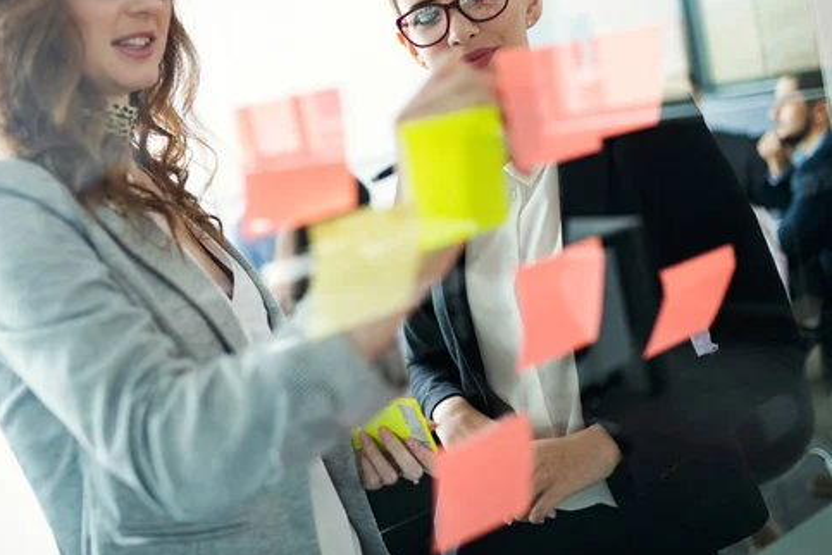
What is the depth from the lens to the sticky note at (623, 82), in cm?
100.0
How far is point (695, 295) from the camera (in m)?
1.053
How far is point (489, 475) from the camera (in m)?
0.875
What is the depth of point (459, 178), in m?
0.767
